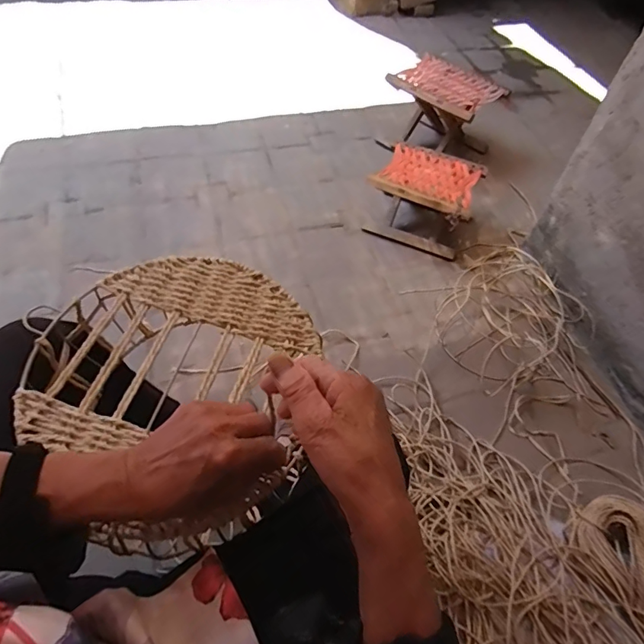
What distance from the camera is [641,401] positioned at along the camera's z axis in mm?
1003

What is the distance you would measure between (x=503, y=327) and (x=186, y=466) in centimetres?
102.2

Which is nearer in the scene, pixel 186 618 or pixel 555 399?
pixel 186 618

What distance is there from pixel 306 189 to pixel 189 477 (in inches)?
49.03

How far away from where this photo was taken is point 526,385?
1.058 m

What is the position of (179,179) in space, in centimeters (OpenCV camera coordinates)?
(-44.8, -45.3, 144.4)

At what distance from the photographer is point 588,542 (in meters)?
0.806

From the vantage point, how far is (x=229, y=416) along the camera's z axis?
0.366 m

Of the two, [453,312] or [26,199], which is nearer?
[453,312]

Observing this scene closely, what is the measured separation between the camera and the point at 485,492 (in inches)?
34.76

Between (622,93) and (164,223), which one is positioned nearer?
(622,93)

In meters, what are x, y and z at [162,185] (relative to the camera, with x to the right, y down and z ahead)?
(-0.500, -0.430, 1.434)

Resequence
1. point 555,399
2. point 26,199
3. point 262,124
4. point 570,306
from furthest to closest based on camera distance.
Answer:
point 262,124 → point 26,199 → point 570,306 → point 555,399

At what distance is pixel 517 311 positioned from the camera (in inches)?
47.11

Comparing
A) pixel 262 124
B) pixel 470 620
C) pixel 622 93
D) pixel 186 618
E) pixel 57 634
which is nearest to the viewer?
pixel 57 634

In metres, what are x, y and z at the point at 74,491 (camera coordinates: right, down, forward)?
(-0.171, 0.117, 0.317)

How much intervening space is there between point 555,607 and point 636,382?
541 millimetres

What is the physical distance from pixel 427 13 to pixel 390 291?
197.6 centimetres

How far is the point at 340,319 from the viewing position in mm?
1206

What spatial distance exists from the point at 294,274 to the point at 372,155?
625mm

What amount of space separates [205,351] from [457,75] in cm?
120.5

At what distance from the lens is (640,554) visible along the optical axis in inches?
29.26

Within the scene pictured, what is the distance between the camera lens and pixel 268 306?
49.3cm
